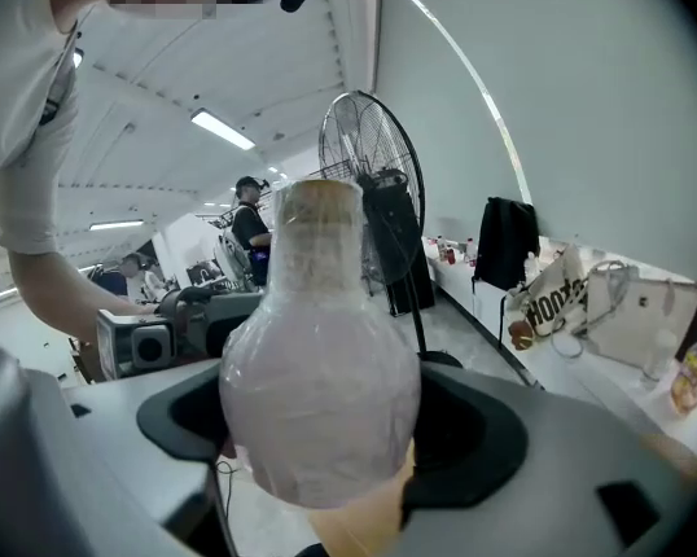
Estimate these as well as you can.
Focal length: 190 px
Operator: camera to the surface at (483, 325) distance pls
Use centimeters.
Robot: 122 centimeters.
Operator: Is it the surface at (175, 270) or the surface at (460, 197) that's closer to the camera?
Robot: The surface at (460, 197).
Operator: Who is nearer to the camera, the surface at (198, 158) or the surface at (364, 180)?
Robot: The surface at (364, 180).
